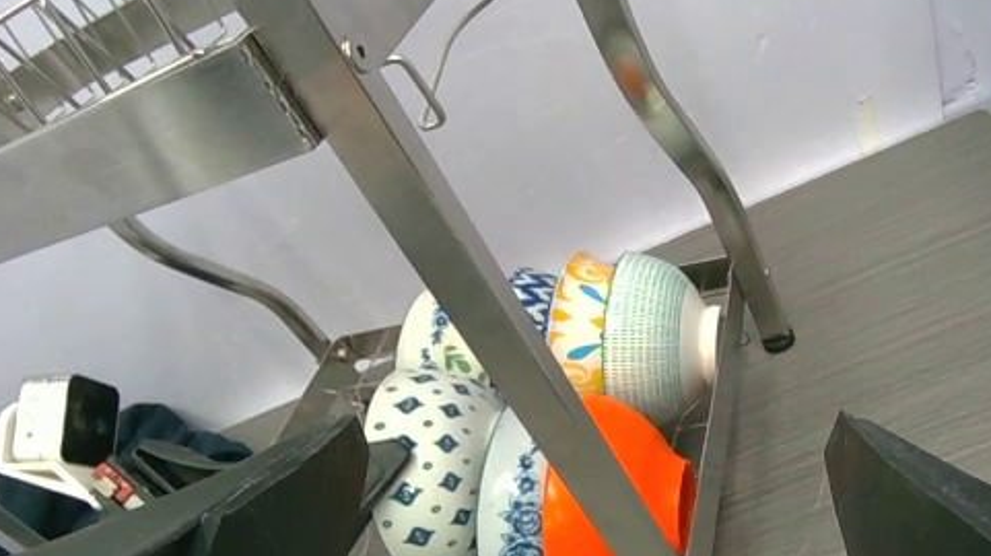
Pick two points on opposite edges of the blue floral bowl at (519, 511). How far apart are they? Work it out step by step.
Physical size ≈ 3.1 cm
Opposite edges: (479, 514), (541, 510)
Size in pixels = √((541 − 479)² + (514 − 510)²) = 62 px
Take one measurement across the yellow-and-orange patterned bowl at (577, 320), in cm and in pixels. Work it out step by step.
Physical size ≈ 2.9 cm
Opposite edges: (551, 319), (602, 324)
Size in pixels = √((602 − 551)² + (324 − 319)²) = 51 px
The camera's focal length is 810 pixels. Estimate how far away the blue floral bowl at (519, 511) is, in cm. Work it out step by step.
Depth = focal length × physical size / size in pixels = 810 × 3.1 / 62 = 40.5 cm
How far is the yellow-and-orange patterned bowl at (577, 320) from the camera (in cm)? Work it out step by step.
Depth = focal length × physical size / size in pixels = 810 × 2.9 / 51 = 46.1 cm
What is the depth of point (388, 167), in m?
0.203
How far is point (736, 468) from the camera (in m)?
0.508
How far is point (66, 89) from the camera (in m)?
0.502
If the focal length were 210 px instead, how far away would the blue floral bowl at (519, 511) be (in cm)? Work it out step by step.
Depth = focal length × physical size / size in pixels = 210 × 3.1 / 62 = 10.5 cm
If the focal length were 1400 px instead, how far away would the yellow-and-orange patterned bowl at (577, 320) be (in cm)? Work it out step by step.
Depth = focal length × physical size / size in pixels = 1400 × 2.9 / 51 = 79.6 cm
